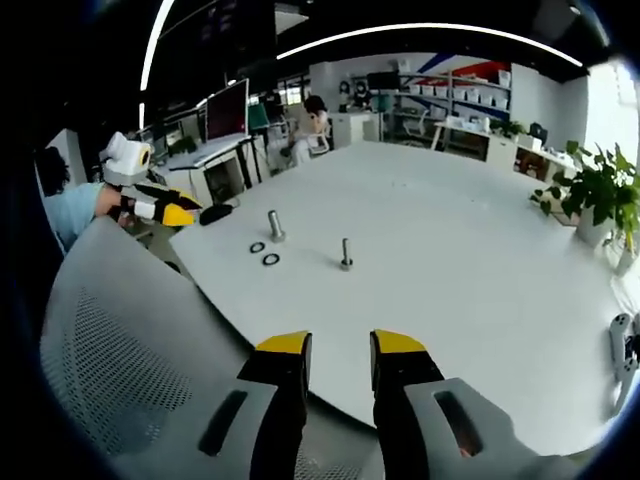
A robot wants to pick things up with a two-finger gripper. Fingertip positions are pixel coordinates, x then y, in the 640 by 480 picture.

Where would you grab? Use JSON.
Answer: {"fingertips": [[332, 252], [362, 258]]}

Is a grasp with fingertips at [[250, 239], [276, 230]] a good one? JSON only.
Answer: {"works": false, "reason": "misses"}

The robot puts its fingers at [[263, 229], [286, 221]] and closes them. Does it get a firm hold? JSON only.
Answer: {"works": true}

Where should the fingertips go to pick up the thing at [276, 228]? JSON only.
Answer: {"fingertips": [[262, 229], [287, 220]]}

